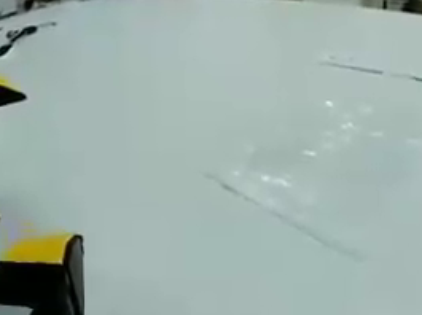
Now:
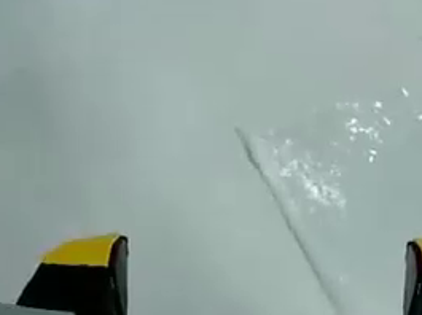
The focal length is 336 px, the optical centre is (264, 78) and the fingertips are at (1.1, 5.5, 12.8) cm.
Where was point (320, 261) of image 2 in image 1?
[324, 233]
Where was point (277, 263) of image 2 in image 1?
[292, 247]
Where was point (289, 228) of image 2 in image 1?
[286, 222]
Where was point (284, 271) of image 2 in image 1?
[300, 250]
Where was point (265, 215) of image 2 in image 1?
[263, 222]
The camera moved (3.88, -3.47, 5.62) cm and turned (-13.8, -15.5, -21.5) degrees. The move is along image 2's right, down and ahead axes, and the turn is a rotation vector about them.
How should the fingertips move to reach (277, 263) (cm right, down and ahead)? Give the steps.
Same point in image 1: (292, 247)
Lens distortion: significant, but it mostly cancels in the depth
With the camera's turn undone = (292, 247) rotated by (13.8, 15.5, 21.5) degrees = (332, 175)
Shift in y = 175 - 263 = -88 px
Pixels from centre = 175 - 78 = 97 px
Depth = (focal length * move down - pixels from centre * move ahead) / shift = (336 * (-3.47) - 97 * 5.62) / (-88) = (-1165.92 - 545.14) / (-88) = -1711.06 / (-88) = 19.4 cm
Right of the camera ~ 0.8 cm
Down from the camera ~ 11.9 cm
From the fingertips = (right, down, depth) - fingertips = (0.8, 11.9, 19.4) - (1.1, 5.5, 12.8) = (-0.3, 6.4, 6.6) cm
Between the fingers? no
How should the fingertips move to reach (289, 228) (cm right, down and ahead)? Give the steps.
Same point in image 1: (286, 222)
Lens distortion: significant, but it mostly cancels in the depth
With the camera's turn undone = (286, 222) rotated by (13.8, 15.5, 21.5) degrees = (335, 153)
Shift in y = 153 - 228 = -75 px
Pixels from centre = 153 - 78 = 75 px
Depth = (focal length * move down - pixels from centre * move ahead) / shift = (336 * (-3.47) - 75 * 5.62) / (-75) = (-1165.92 - 421.5) / (-75) = -1587.42 / (-75) = 21.2 cm
Right of the camera ~ 1.6 cm
Down from the camera ~ 10.2 cm
From the fingertips = (right, down, depth) - fingertips = (1.6, 10.2, 21.2) - (1.1, 5.5, 12.8) = (0.5, 4.7, 8.4) cm
Between the fingers? no
